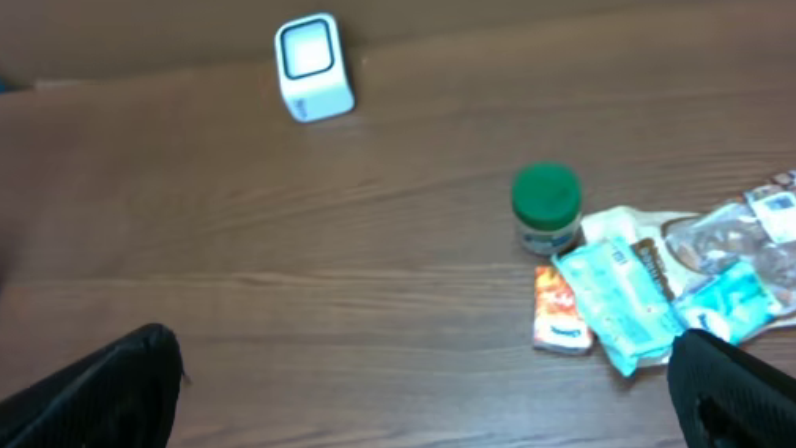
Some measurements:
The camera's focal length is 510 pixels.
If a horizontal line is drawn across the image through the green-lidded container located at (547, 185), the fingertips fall below it.
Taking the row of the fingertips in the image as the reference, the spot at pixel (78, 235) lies above it.
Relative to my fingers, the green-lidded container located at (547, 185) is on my right.
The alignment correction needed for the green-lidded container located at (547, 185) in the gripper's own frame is 11.1 cm to the right and 14.9 cm down.
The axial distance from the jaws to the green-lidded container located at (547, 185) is 36.5 cm.
